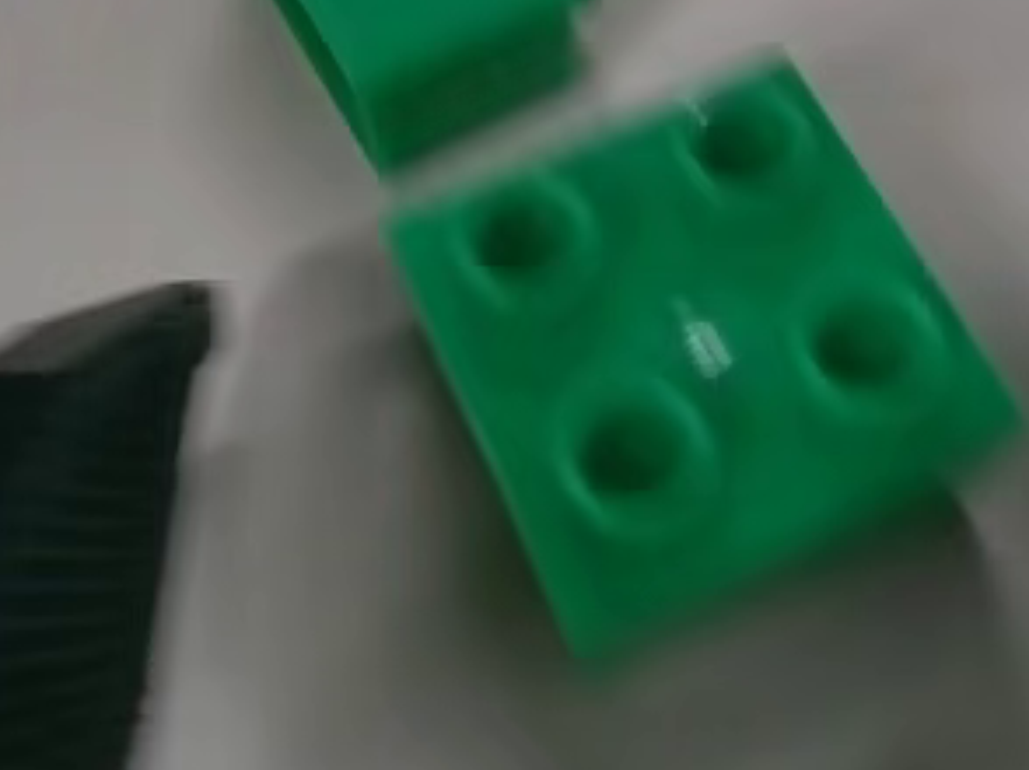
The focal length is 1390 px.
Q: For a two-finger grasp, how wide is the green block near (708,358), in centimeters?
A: 3.2cm
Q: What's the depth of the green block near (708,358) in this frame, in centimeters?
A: 9.1cm
